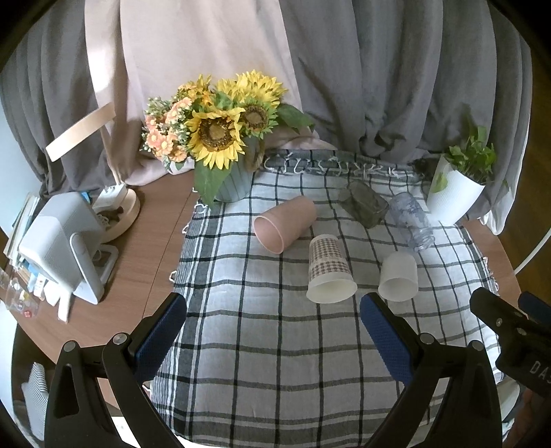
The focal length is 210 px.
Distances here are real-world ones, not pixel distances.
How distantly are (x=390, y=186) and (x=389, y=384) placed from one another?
1.588ft

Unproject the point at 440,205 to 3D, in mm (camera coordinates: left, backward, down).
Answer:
(-425, -411, -73)

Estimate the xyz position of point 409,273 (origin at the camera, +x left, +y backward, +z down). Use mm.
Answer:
(-211, -275, 61)

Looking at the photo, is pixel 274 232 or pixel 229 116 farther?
pixel 274 232

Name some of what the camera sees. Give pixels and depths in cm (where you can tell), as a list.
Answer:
- dark glass (363, 203)
- pink cup (283, 223): 34.5 cm
- white cup (398, 276): 27.4 cm
- clear bluish cup (411, 218)
- patterned paper cup (329, 269): 28.5 cm
- sunflower vase (223, 138): 28.6 cm

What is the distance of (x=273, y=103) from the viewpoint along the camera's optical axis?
31.4cm

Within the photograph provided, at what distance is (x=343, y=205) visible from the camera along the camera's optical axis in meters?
0.456

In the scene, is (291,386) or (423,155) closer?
(291,386)

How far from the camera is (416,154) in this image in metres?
0.507

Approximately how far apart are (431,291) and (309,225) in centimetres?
28.2

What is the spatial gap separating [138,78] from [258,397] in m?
0.654

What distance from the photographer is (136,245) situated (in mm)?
405

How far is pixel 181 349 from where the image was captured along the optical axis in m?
0.269

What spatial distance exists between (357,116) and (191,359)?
1.937 feet

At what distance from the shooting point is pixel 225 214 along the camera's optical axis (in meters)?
0.452

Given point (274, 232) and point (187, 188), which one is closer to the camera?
point (274, 232)

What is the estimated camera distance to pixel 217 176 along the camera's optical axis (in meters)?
0.316

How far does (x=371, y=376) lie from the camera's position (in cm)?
23.5
